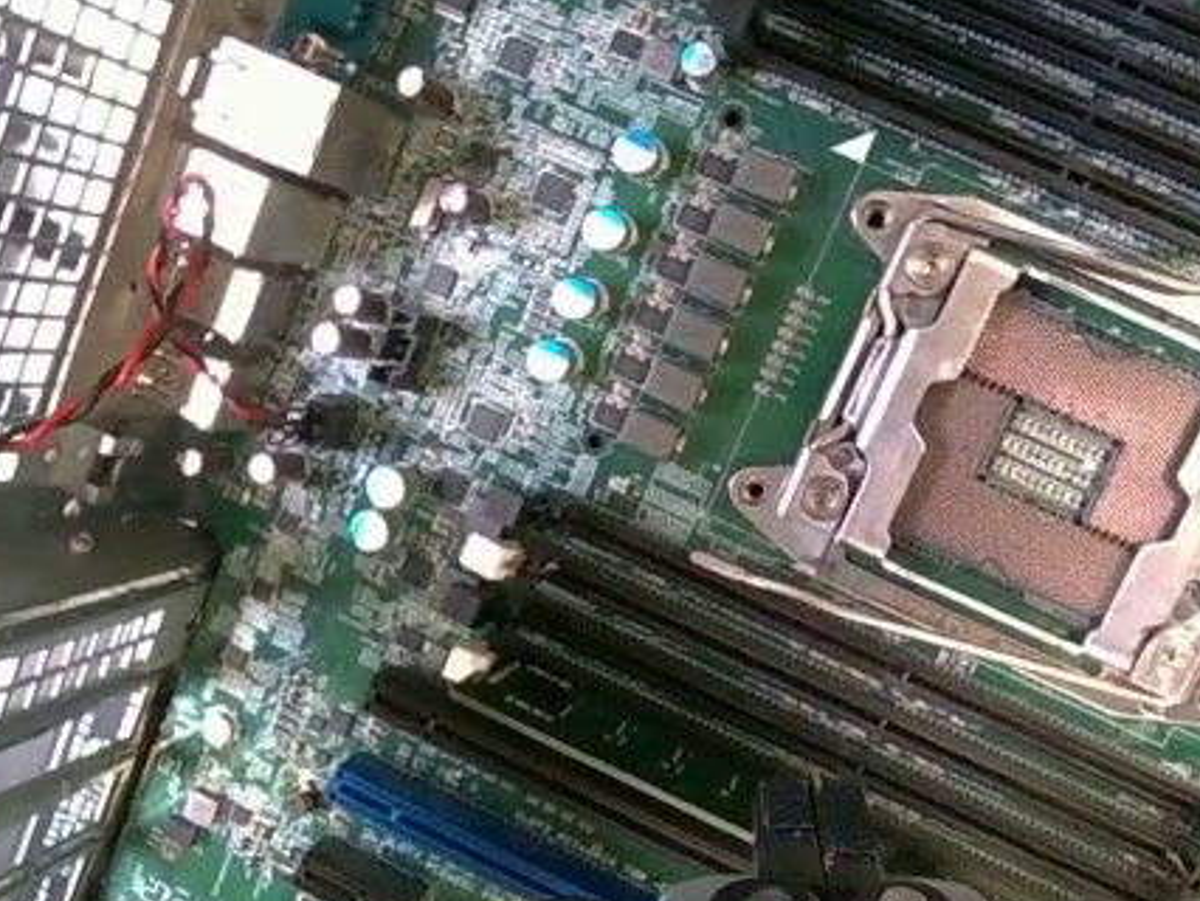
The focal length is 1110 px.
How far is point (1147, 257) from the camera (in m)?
0.20
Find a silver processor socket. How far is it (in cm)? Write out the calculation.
Pixel: (1029, 474)
Edges: (971, 647), (1134, 266)
Apparent span = √((1134 − 971)² + (647 − 266)²) = 414 px
Physical span ≈ 7.5 cm
Depth = focal length × physical span / apparent span = 1110 × 7.5 / 414 = 20.1 cm
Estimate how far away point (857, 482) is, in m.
0.20
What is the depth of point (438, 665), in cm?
22.3
